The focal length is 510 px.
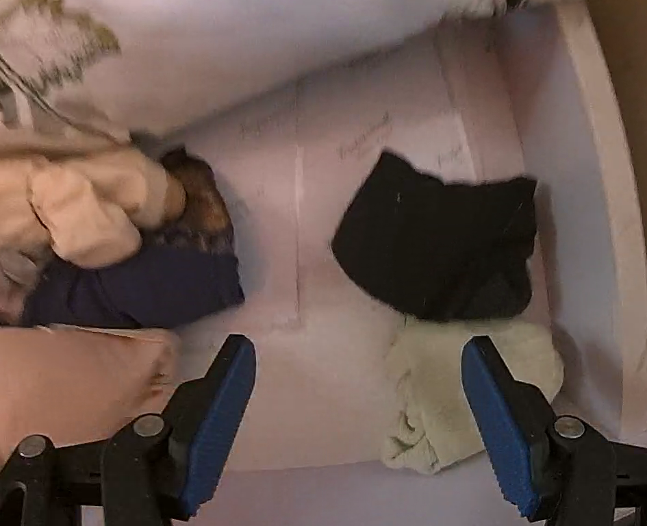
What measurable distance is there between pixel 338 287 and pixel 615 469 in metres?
0.223

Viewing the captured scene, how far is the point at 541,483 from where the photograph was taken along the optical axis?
6.1 centimetres

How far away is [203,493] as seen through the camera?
0.068 metres

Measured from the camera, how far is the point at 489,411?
0.081 metres

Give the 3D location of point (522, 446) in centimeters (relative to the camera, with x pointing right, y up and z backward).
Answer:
(2.9, -2.8, -6.5)

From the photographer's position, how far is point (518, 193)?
24.0cm

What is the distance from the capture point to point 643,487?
0.057m

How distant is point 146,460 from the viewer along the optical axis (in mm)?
65

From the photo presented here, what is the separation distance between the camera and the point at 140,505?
0.056 metres

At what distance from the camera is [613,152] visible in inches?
7.50

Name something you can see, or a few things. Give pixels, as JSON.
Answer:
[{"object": "navy garment", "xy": [141, 287]}]

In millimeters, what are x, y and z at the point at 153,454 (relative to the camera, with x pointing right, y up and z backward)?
(-26, -29, -67)
